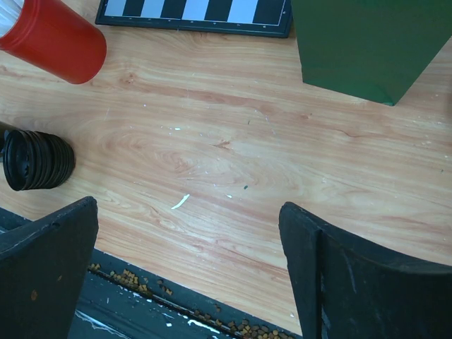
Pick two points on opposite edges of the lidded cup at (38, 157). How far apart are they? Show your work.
Physical size ~ 8.8 cm
Opposite edges: (37, 131), (41, 188)
Size in the image = sqrt((41 - 37)**2 + (188 - 131)**2) = 57 px
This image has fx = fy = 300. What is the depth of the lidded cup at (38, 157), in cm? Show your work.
Depth = focal length * physical size / size in the image = 300 * 8.8 / 57 = 46.3 cm
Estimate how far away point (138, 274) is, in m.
0.464
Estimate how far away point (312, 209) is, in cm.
37.0
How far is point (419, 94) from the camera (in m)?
0.343
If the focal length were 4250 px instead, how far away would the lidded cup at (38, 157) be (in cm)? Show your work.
Depth = focal length * physical size / size in the image = 4250 * 8.8 / 57 = 656.1 cm
